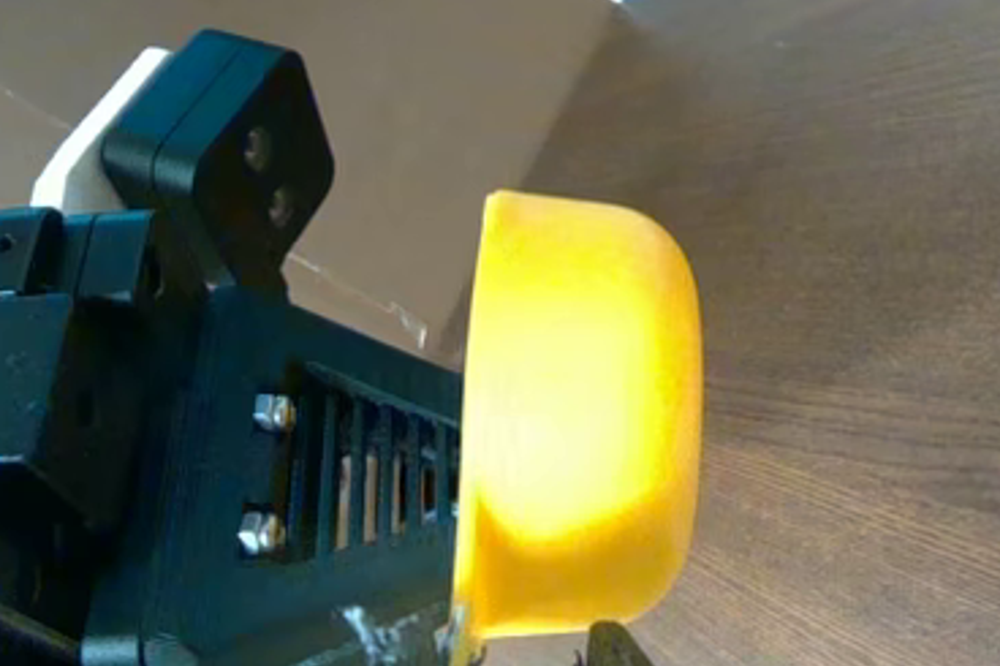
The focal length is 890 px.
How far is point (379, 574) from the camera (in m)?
0.135
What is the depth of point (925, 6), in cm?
46.0
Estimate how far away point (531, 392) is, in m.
0.113
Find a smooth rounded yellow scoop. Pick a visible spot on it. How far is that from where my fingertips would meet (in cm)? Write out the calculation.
Where the fingertips would meet: at (515, 662), depth ≈ 9.5 cm
Smooth rounded yellow scoop: at (582, 357), depth ≈ 11.5 cm
Forward = object depth - fingertip depth = 11.5 - 9.5 = 2.0 cm
Right of the fingertips ≈ 0.9 cm
Down from the fingertips ≈ -3.2 cm
Distance = sqrt(forward^2 + right^2 + down^2) = sqrt(2.0^2 + 0.9^2 + (-3.2)^2) = 3.9 cm
